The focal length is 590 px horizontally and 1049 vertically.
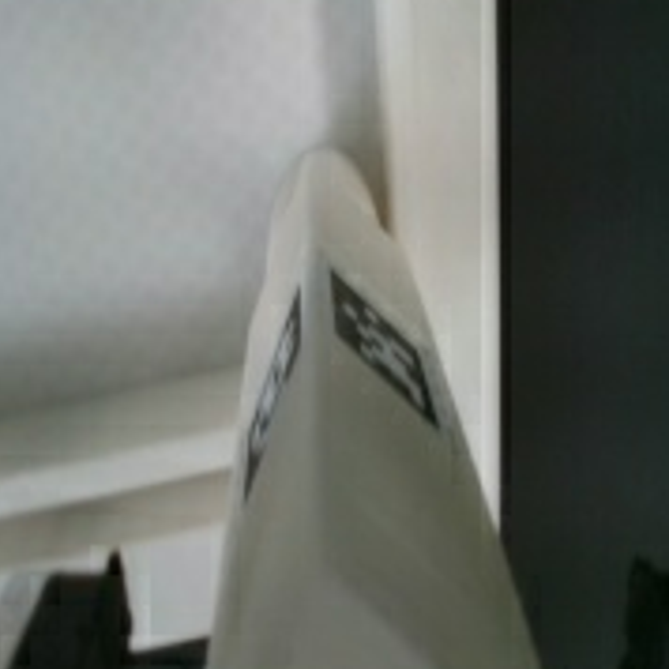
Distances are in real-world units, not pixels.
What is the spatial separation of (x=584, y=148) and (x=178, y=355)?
0.438 ft

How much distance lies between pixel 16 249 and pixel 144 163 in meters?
0.041

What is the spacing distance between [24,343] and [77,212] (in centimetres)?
3.0

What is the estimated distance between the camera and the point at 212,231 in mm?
183

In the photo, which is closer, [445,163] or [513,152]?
[445,163]

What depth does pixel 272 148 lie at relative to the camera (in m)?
0.179

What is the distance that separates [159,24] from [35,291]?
2.39 inches

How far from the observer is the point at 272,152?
17.9cm

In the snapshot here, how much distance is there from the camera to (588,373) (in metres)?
0.200

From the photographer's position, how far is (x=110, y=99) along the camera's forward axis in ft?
0.565

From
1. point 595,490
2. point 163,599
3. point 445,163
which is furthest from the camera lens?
point 595,490

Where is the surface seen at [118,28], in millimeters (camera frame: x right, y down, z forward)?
(-62, -49, 168)

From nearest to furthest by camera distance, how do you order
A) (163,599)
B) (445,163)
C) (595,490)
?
(445,163)
(163,599)
(595,490)

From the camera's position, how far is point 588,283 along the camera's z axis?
0.194 m

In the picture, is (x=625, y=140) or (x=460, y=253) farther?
(x=625, y=140)

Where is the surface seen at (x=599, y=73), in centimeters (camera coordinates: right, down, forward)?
(8.1, -4.5, 18.1)

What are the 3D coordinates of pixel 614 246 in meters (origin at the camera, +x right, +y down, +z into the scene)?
(0.091, -0.016, 0.192)

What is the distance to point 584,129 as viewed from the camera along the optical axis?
184 mm

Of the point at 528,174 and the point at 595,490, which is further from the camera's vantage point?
the point at 595,490

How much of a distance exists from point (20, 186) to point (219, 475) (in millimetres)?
76

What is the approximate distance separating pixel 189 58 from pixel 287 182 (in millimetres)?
34

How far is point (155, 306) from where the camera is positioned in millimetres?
186

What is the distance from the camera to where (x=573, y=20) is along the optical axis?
0.177 meters
